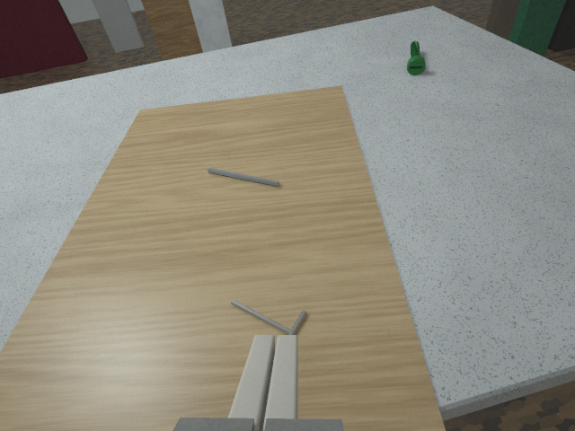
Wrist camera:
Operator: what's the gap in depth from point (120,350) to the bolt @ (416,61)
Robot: 21.5 centimetres
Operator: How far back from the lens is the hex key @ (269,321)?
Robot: 22.5 centimetres
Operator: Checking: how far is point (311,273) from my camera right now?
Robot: 25.1 centimetres
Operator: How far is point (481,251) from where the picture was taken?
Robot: 24.9 centimetres
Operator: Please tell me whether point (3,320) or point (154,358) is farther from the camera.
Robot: point (3,320)
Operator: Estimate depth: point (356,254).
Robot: 25.9 centimetres
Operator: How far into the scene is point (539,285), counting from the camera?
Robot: 22.5 centimetres
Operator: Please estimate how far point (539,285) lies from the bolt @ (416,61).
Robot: 32.5 centimetres
